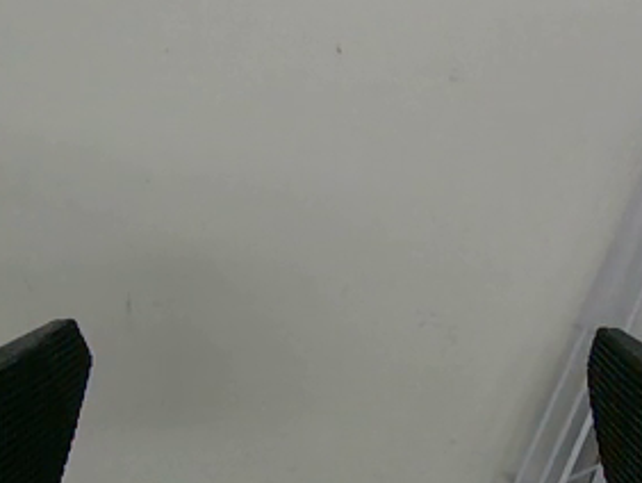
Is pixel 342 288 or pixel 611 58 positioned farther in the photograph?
pixel 611 58

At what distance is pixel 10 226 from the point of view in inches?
16.15

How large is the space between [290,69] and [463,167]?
12.2 cm

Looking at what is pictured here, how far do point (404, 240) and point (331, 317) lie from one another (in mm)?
69

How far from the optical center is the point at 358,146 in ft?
1.684

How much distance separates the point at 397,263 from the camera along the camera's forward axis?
19.66 inches

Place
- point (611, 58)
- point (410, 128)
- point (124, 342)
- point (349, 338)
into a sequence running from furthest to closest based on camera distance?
point (611, 58), point (410, 128), point (349, 338), point (124, 342)

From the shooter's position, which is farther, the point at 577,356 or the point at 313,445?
the point at 577,356

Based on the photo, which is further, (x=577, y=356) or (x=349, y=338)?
(x=577, y=356)

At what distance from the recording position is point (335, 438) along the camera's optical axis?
448 mm

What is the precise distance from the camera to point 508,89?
0.585 metres

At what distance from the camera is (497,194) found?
1.804ft

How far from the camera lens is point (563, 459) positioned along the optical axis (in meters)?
0.508

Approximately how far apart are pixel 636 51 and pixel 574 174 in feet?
0.461

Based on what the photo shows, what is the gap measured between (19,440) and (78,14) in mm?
373

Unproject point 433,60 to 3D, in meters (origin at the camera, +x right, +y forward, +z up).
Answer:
(0.072, 0.562, 0.115)

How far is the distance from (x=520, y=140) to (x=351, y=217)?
0.147 metres

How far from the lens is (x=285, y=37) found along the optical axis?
51.6cm

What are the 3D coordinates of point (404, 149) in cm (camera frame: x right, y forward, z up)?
(5.0, 52.7, 5.5)

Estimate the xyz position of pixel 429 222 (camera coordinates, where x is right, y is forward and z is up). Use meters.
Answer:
(0.064, 0.519, 0.011)

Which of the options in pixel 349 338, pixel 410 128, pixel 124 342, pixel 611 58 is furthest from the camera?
pixel 611 58

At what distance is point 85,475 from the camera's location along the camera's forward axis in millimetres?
390

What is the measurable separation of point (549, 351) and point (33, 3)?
345 millimetres
